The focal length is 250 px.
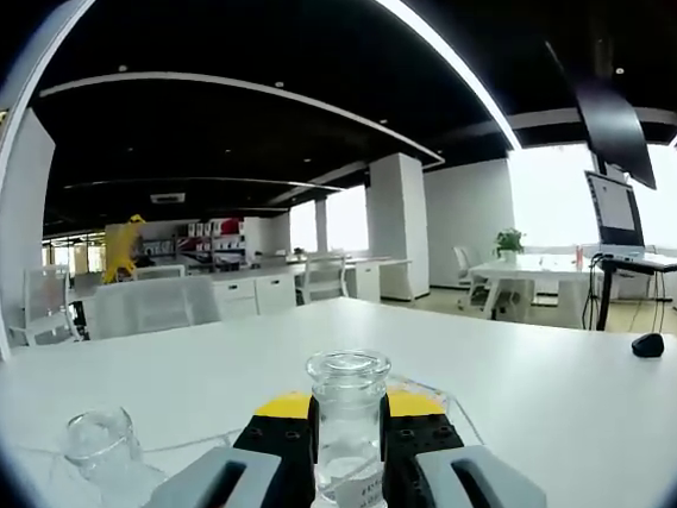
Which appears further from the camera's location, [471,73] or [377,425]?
[471,73]

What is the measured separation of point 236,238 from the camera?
5.510 metres

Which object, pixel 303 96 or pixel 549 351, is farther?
pixel 303 96

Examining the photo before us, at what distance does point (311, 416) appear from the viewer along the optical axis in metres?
0.083

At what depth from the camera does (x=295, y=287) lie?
245.1 cm

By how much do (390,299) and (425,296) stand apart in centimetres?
66.3

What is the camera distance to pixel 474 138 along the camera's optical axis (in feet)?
11.762

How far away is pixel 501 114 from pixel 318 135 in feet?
8.790

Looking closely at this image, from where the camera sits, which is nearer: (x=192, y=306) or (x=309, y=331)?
(x=309, y=331)

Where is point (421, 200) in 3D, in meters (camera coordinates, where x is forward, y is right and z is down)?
(4.341, 1.504, -0.988)

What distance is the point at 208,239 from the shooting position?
5190 millimetres

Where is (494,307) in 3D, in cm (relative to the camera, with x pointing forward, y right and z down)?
(212.4, 155.2, 51.7)

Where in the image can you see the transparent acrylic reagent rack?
[453,416]

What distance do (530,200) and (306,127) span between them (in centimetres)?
399.2

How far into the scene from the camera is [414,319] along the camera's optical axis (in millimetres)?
671

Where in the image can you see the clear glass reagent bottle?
[348,413]

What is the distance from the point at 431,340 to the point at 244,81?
2.753 m

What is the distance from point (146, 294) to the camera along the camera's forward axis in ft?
2.135

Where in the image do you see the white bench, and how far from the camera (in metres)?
[531,383], 0.255 metres

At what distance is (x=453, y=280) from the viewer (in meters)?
4.749
